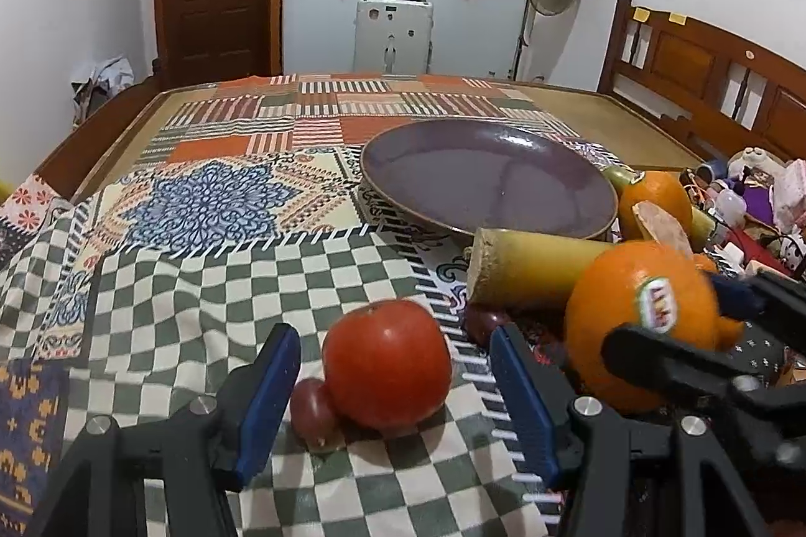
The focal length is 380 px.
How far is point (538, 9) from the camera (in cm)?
157.6
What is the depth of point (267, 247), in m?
0.223
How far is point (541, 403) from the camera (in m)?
0.077
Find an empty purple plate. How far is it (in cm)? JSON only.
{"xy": [487, 187], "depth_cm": 28.1}
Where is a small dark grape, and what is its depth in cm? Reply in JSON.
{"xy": [314, 412], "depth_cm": 12.6}
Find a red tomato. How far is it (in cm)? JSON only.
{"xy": [387, 364], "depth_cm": 11.7}
